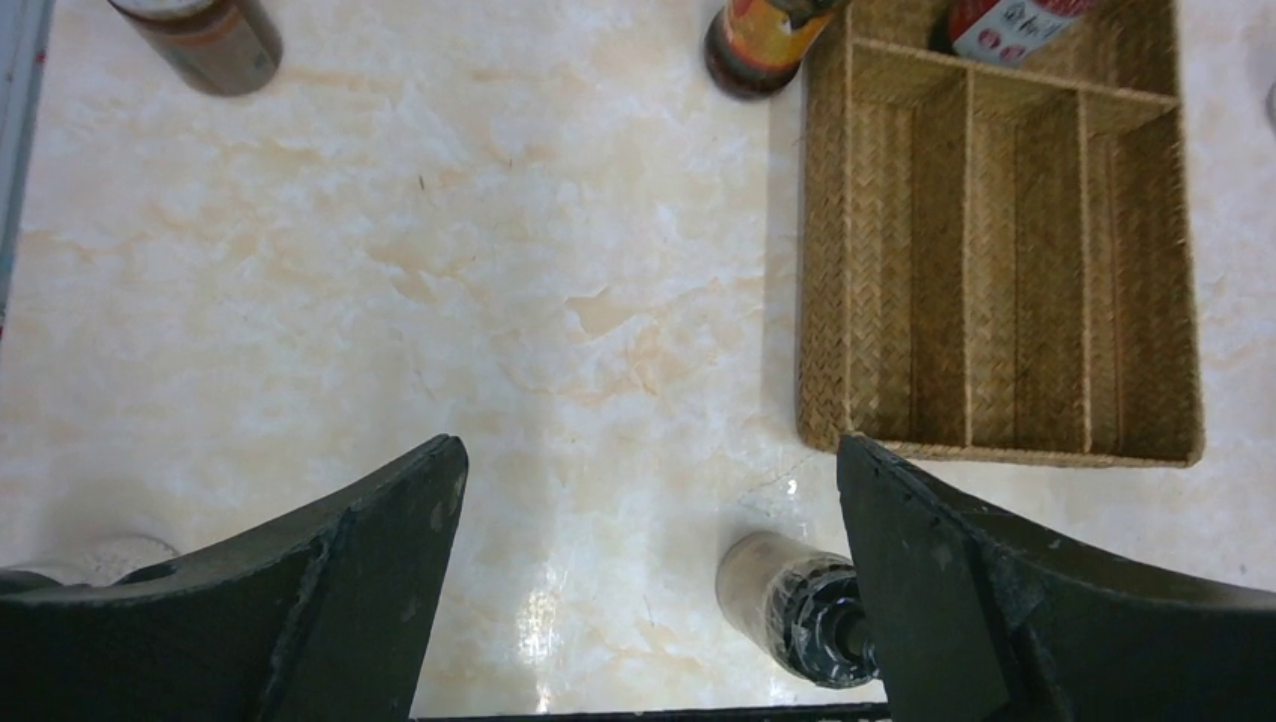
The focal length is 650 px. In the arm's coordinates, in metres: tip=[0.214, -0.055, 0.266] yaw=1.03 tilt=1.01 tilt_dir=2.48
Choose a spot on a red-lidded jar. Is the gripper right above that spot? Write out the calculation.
Red-lidded jar: at (214, 36)
Where the gripper would land: (569, 445)
Error right in the image ≈ -0.191 m
Error up in the image ≈ 0.208 m
Image right, in the arm's axes = (cos(yaw), sin(yaw)) = (cos(1.03), sin(1.03)) = (0.515, 0.857)
Image up, in the arm's axes = (-sin(yaw), cos(yaw)) = (-0.857, 0.515)
Move = error right × image right + error up × image up = -0.191 × (0.515, 0.857) + 0.208 × (-0.857, 0.515) = (-0.277, -0.057) m
New position = tip + move = (0.214, -0.055) + (-0.277, -0.057) = (-0.063, -0.112) m
Distance to move = √((-0.277)² + (-0.057)²) = 0.283 m
Lined up (within 0.02 m)? 0.283 ≥ 0.02, so no
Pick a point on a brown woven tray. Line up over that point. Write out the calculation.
Brown woven tray: at (998, 307)
Where the gripper would land: (569, 445)
Error right in the image ≈ 0.305 m
Error up in the image ≈ 0.099 m
Image right, in the arm's axes = (cos(yaw), sin(yaw)) = (cos(1.03), sin(1.03)) = (0.515, 0.857)
Image up, in the arm's axes = (-sin(yaw), cos(yaw)) = (-0.857, 0.515)
Move = error right × image right + error up × image up = 0.305 × (0.515, 0.857) + 0.099 × (-0.857, 0.515) = (0.072, 0.312) m
New position = tip + move = (0.214, -0.055) + (0.072, 0.312) = (0.286, 0.257) m
Distance to move = √(0.072² + 0.312²) = 0.320 m
Lined up to begin with (within 0.02 m)? 0.320 ≥ 0.02, so no
